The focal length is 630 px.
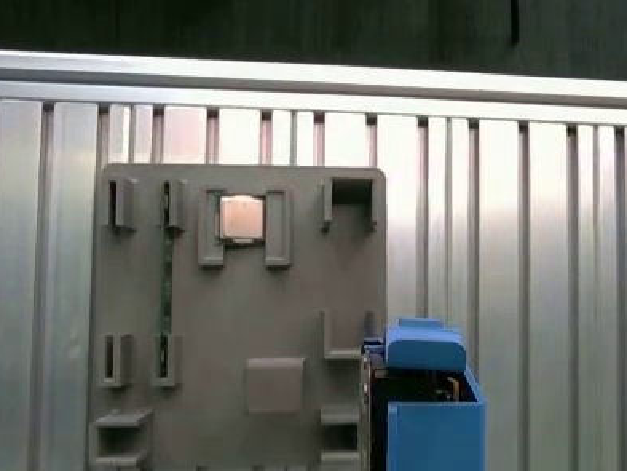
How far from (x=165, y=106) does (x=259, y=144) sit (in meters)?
0.075

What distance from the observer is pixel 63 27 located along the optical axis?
1.334 metres

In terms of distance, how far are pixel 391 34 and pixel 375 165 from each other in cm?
93.6

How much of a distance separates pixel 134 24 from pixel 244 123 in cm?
96.2

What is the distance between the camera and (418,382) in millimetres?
131

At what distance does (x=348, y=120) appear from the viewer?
487mm

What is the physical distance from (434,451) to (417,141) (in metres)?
0.390

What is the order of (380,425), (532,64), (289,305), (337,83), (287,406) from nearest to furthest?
1. (380,425)
2. (287,406)
3. (289,305)
4. (337,83)
5. (532,64)

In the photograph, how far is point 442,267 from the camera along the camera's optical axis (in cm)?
47.3

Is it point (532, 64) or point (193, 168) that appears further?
point (532, 64)

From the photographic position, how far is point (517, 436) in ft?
1.488

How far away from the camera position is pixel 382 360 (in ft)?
0.453

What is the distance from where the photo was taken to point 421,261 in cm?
47.4

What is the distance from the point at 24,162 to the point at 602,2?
130.2 centimetres

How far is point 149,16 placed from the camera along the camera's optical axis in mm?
1339

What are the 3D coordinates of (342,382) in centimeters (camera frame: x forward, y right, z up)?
(45.3, 2.1, -10.7)

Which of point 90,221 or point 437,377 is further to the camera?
point 90,221

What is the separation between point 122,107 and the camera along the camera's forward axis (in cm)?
48.7

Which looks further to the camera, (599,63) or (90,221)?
(599,63)

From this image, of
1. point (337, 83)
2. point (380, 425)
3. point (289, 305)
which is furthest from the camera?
point (337, 83)

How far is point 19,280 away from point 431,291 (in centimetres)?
29.8

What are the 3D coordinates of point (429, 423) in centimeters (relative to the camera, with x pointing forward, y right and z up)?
(11.9, 2.3, -3.7)

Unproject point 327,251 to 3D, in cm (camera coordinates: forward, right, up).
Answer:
(46.5, 1.1, -1.2)
